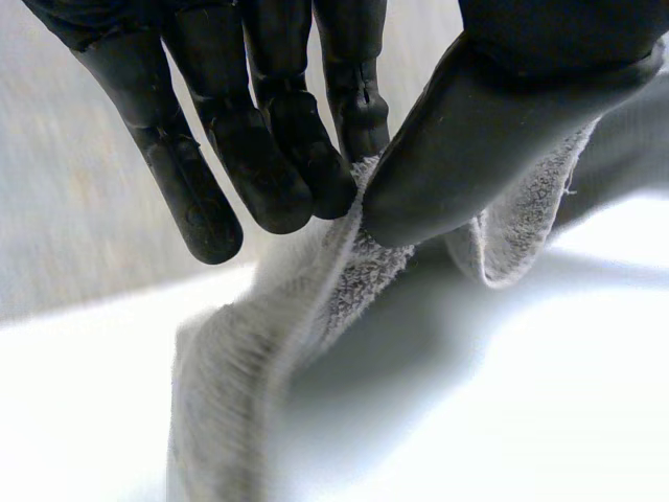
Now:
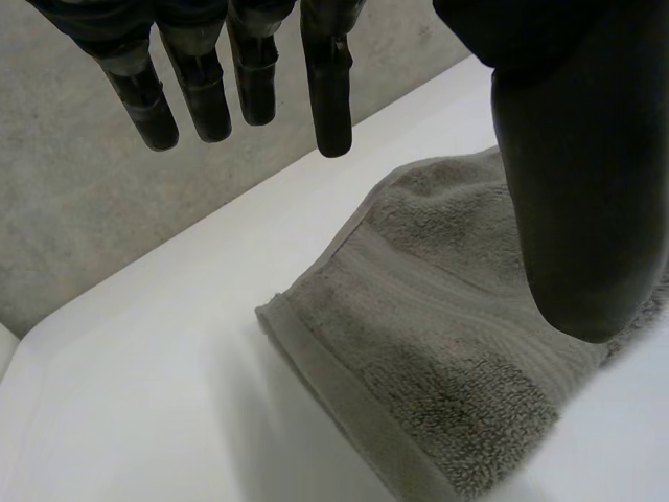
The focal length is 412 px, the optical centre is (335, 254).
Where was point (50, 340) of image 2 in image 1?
out of view
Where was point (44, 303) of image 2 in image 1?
out of view
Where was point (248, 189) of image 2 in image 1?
[206, 282]
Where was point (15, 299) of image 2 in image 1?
out of view
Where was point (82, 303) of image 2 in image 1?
out of view
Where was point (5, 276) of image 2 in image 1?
out of view
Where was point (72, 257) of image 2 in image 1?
out of view
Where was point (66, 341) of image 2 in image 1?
out of view
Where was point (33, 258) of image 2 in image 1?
out of view
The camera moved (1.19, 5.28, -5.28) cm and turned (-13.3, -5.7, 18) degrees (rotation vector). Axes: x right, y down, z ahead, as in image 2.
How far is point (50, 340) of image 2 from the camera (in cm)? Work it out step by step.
Same point in image 1: out of view, so can't triangulate
Depth by eye ≈ 50.3 cm
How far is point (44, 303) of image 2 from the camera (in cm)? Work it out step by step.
Same point in image 1: out of view, so can't triangulate
Depth by eye ≈ 57.3 cm
